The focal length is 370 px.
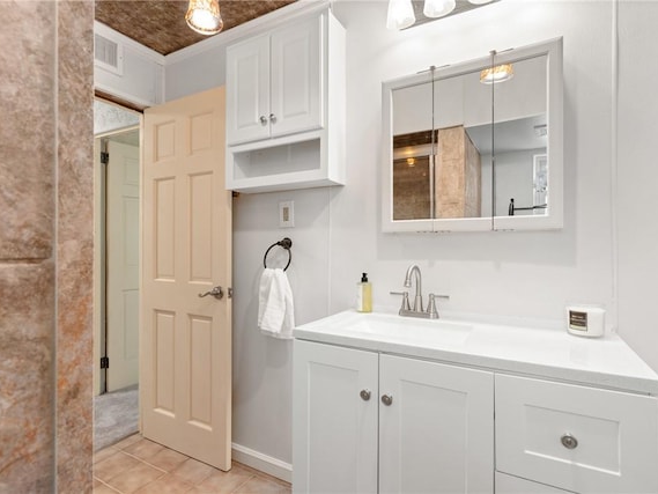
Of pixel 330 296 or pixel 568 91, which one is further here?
pixel 330 296

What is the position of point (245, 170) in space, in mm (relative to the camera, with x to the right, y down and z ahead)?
(-461, -422, 2066)

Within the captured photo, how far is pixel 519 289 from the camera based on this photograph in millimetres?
1480

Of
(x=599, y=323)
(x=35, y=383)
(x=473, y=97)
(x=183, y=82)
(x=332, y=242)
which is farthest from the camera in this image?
(x=183, y=82)

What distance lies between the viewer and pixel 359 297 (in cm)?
174

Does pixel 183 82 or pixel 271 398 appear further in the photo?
pixel 183 82

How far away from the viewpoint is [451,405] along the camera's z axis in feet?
3.71

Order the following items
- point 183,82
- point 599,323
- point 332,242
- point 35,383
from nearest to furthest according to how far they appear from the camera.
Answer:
point 35,383, point 599,323, point 332,242, point 183,82

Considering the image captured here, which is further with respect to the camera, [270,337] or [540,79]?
[270,337]

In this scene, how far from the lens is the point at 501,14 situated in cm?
153

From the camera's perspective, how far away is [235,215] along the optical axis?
223 centimetres

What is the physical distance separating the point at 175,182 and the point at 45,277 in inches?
84.5

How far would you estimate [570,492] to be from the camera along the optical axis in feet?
3.22

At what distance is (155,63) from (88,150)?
2.63m

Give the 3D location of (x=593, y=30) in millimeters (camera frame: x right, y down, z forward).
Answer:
(982, -802, 1374)

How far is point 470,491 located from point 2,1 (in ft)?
4.55

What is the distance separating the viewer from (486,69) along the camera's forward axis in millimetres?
1493

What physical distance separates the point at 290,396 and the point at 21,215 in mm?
1915

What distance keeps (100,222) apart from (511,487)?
3.27 m

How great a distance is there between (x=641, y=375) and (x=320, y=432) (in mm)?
995

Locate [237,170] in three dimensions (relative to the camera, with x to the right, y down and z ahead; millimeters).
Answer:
(-494, -413, 2020)

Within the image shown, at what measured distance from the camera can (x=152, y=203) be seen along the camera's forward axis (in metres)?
2.36

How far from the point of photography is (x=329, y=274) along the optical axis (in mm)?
1919
